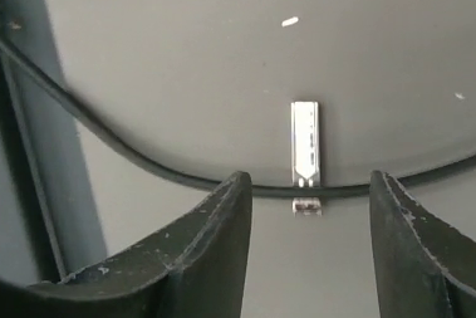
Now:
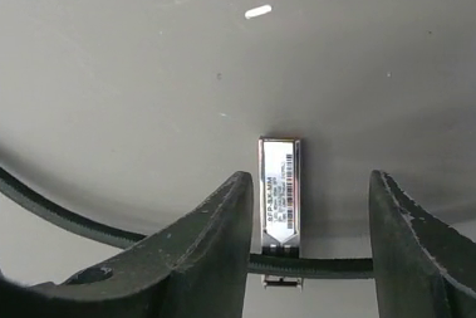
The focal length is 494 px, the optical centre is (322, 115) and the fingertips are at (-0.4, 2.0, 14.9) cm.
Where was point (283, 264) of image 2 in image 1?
[307, 195]
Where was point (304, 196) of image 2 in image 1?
[321, 142]
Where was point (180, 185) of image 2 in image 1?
[235, 142]
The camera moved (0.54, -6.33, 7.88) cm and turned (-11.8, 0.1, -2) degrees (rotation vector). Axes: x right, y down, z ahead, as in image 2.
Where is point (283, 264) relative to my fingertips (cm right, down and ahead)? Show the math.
In image 1: (307, 195)
Lens distortion: small
Corrected for the turn = (307, 195) rotated by (11.8, -0.1, 2) degrees = (305, 92)
Shift in y = 92 - 264 = -172 px
Pixels from centre = 92 - 115 = -23 px
Depth = (focal length · move down - pixels from centre · move ahead) / shift = (494 · (-6.33) - (-23) · 7.88) / (-172) = (-3127.02 - (-181.24)) / (-172) = -2945.78 / (-172) = 17.1 cm
Right of the camera = (x - centre x) · depth / focal length = (283 - 322) · 17.1 / 494 = -1.4 cm
Down from the camera = (y - centre y) · depth / focal length = (264 - 115) · 17.1 / 494 = 5.2 cm
Offset = (right, down, depth) - fingertips = (-1.4, 5.2, 17.1) - (-0.4, 2.0, 14.9) = (-1.0, 3.2, 2.2) cm
Is that point where the fingertips would close? no
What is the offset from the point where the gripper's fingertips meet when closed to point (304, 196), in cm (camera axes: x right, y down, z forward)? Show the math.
In image 1: (321, 142)
Lens distortion: small
Corrected for the turn = (321, 142) rotated by (11.8, -0.1, 2) degrees = (321, 40)
Shift in y = 40 - 196 = -156 px
Pixels from centre = 40 - 115 = -75 px
Depth = (focal length · move down - pixels from centre · move ahead) / shift = (494 · (-6.33) - (-75) · 7.88) / (-156) = (-3127.02 - (-591)) / (-156) = -2536.02 / (-156) = 16.3 cm
Right of the camera = (x - centre x) · depth / focal length = (304 - 322) · 16.3 / 494 = -0.6 cm
Down from the camera = (y - centre y) · depth / focal length = (196 - 115) · 16.3 / 494 = 2.7 cm
Offset = (right, down, depth) - fingertips = (-0.6, 2.7, 16.3) - (-0.4, 2.0, 14.9) = (-0.2, 0.7, 1.4) cm
Is that point where the fingertips would close? maybe
